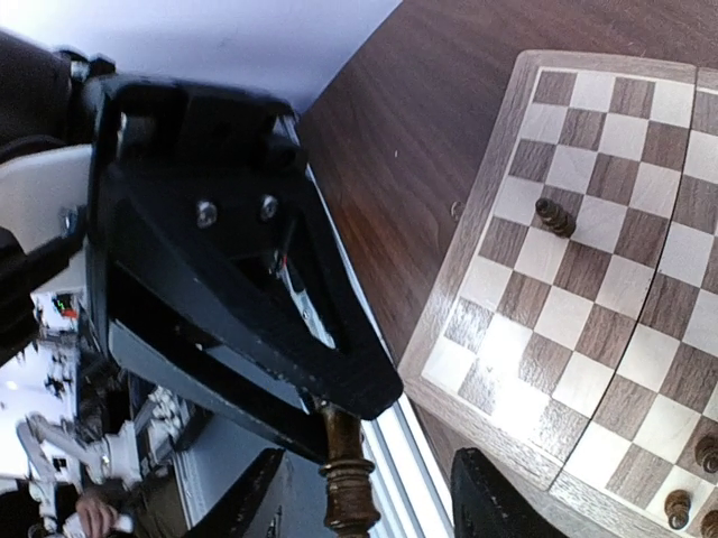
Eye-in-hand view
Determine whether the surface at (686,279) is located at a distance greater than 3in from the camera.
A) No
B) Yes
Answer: B
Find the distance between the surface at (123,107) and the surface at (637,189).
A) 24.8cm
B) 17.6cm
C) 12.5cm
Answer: A
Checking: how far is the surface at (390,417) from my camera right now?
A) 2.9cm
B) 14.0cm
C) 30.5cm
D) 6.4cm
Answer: C
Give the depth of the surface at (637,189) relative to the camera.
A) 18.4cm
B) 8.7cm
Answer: A
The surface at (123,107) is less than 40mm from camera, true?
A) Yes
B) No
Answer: B
